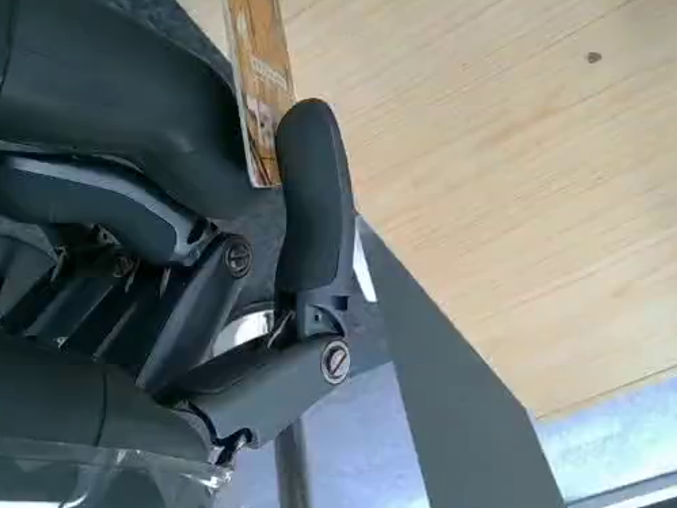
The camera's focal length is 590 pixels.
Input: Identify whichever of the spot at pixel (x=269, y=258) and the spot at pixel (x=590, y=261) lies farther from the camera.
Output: the spot at pixel (x=269, y=258)
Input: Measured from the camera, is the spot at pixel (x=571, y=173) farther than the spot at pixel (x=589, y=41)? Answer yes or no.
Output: yes
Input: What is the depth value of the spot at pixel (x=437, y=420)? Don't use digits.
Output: one hundred five centimetres
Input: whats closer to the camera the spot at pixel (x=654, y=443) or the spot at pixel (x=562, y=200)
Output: the spot at pixel (x=562, y=200)
